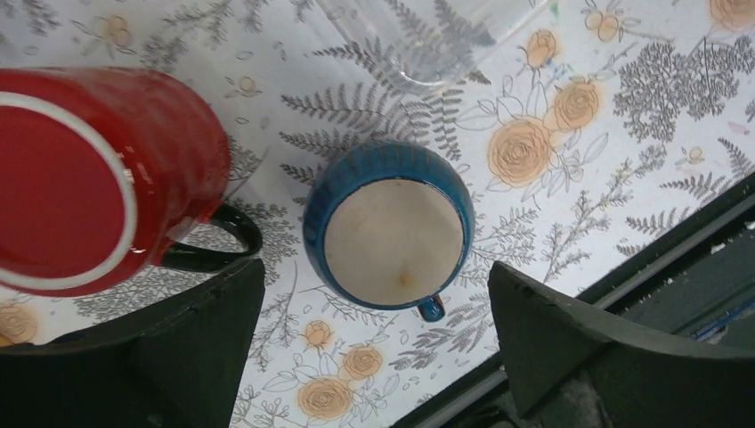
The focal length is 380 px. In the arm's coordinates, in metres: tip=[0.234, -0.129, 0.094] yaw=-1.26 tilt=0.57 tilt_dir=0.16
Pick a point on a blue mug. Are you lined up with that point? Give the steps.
Blue mug: at (393, 235)
Spot straight below the gripper: (369, 244)
Offset right in the picture ≈ 0.011 m
Offset up in the picture ≈ 0.004 m
Picture right, in the arm's axes = (cos(yaw), sin(yaw)) = (cos(-1.26), sin(-1.26)) = (0.306, -0.952)
Picture up, in the arm's axes = (-sin(yaw), cos(yaw)) = (0.952, 0.306)
Move = offset right · picture right + offset up · picture up = 0.011 · (0.306, -0.952) + 0.004 · (0.952, 0.306) = (0.007, -0.009) m
New position = tip + move = (0.234, -0.129) + (0.007, -0.009) = (0.241, -0.138) m
Length of the move = √(0.007² + (-0.009)²) = 0.011 m
Lined up (within 0.02 m)? 0.011 < 0.02, so yes
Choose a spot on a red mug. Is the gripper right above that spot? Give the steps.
Red mug: at (90, 170)
Spot straight below the gripper: (369, 244)
Offset right in the picture ≈ -0.095 m
Offset up in the picture ≈ 0.039 m
Picture right, in the arm's axes = (cos(yaw), sin(yaw)) = (cos(-1.26), sin(-1.26)) = (0.306, -0.952)
Picture up, in the arm's axes = (-sin(yaw), cos(yaw)) = (0.952, 0.306)
Move = offset right · picture right + offset up · picture up = -0.095 · (0.306, -0.952) + 0.039 · (0.952, 0.306) = (0.008, 0.102) m
New position = tip + move = (0.234, -0.129) + (0.008, 0.102) = (0.242, -0.027) m
Length of the move = √(0.008² + 0.102²) = 0.102 m
Lined up (within 0.02 m)? 0.102 ≥ 0.02, so no
